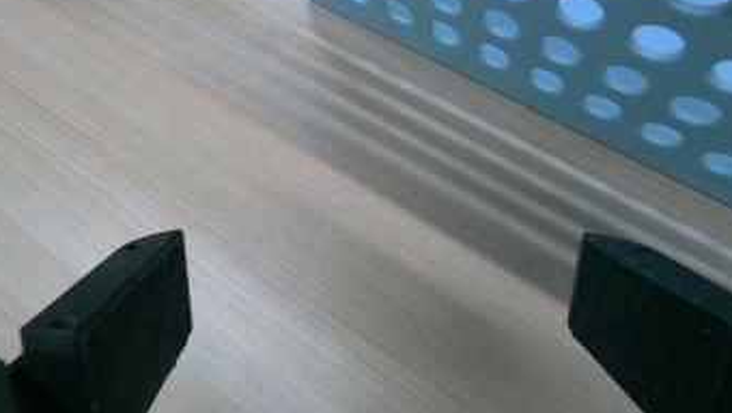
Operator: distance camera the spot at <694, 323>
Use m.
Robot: 0.070 m, roughly.
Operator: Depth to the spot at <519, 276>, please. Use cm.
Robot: About 13.8 cm from the camera.
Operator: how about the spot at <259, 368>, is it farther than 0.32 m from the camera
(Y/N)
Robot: N
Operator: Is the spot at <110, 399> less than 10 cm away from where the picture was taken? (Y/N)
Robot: Y
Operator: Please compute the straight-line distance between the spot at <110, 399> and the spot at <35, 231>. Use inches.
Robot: About 5.3 in, straight-line.
